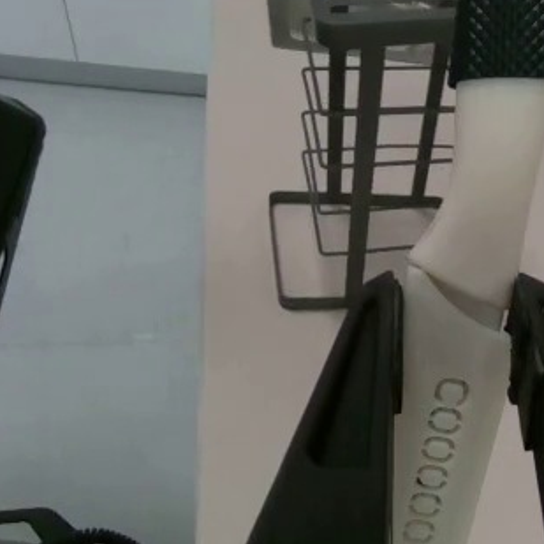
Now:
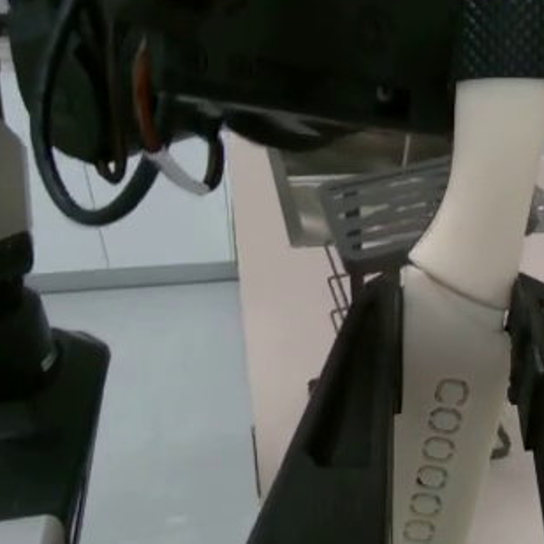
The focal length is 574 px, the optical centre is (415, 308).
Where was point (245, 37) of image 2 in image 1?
out of view
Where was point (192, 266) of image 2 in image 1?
[170, 75]
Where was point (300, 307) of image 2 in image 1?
[272, 114]
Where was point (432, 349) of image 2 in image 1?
moved
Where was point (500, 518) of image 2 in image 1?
hidden
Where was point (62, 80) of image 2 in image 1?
out of view
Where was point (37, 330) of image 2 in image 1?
out of view
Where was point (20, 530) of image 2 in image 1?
out of view
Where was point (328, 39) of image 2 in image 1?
out of view
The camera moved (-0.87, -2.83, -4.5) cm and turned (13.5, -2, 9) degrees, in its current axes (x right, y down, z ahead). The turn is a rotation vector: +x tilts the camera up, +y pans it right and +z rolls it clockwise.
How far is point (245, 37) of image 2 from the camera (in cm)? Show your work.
In image 1: out of view, so can't triangulate
Depth ≈ 13.7 cm
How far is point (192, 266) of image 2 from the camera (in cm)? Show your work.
In image 1: (170, 75)
Lens distortion: small
Without the rotation = (170, 75) rotated by (-13.5, 2, -9) degrees = (185, 259)
Parallax in x = 185 - 192 = -7 px, too small to triangulate
Depth ≈ 184.8 cm
